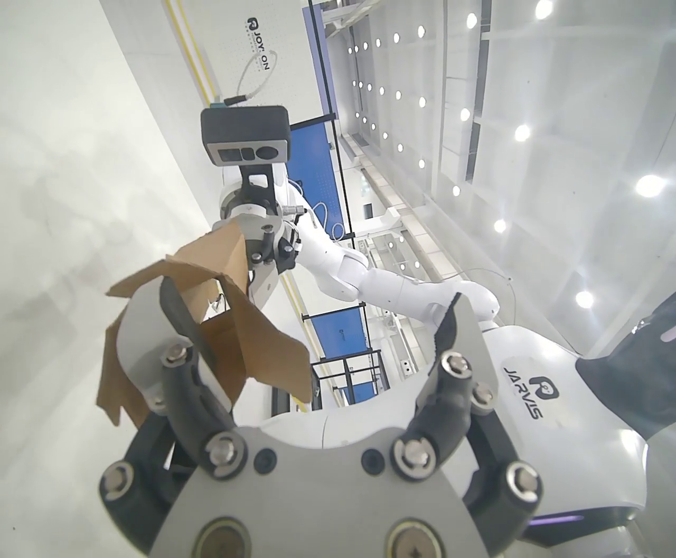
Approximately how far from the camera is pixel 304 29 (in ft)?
6.879

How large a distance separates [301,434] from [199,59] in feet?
10.133

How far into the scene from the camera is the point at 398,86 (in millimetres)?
5733

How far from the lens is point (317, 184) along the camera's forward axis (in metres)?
3.025

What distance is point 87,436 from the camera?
240 millimetres

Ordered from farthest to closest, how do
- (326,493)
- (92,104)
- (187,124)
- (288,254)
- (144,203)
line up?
(187,124)
(144,203)
(92,104)
(288,254)
(326,493)

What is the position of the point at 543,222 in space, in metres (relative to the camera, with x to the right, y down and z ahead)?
(3.305, -0.914, 3.637)

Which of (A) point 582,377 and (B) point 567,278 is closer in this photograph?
(A) point 582,377

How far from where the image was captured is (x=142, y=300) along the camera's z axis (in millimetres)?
93

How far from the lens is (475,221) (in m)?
4.918

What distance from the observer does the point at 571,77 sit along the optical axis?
2.669m

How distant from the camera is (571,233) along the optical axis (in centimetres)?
329.9

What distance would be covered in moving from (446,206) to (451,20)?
3.262m

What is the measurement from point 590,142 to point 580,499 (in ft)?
14.168

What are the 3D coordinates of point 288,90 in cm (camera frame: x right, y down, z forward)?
(-34.1, -187.7, 238.5)

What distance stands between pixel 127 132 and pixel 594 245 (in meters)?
4.698

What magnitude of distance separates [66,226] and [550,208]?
4.906 metres

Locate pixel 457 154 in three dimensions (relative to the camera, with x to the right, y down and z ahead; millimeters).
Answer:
(2613, -2526, 4813)

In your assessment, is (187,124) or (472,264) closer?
(187,124)

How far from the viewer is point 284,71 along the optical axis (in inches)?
89.73

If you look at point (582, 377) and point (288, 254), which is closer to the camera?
point (288, 254)

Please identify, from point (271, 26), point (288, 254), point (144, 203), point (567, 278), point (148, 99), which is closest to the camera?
point (288, 254)

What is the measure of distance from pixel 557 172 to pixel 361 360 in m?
3.708
